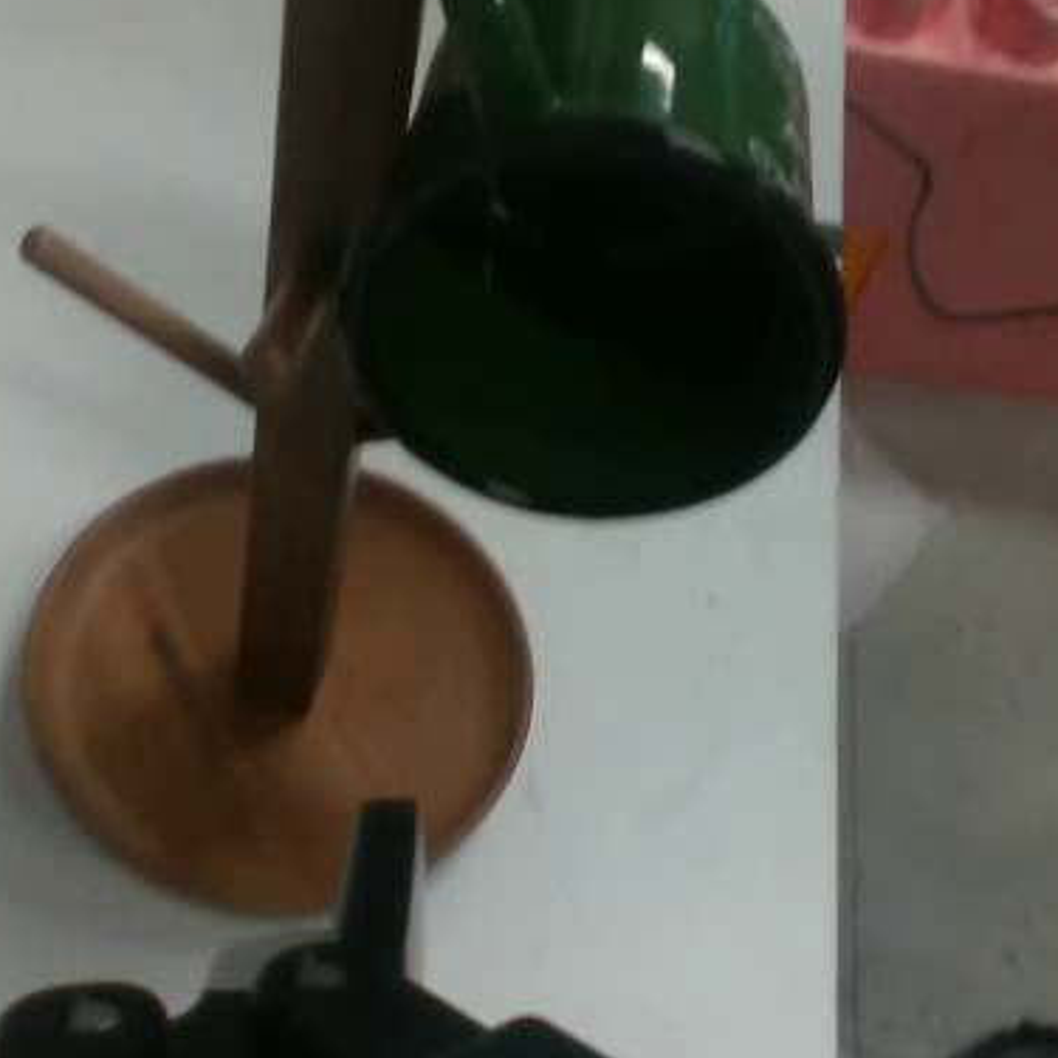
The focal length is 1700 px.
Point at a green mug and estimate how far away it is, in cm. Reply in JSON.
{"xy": [596, 294], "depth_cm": 37.8}
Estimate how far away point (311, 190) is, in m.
0.320
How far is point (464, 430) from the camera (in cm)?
34.8
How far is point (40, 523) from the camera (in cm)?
54.8
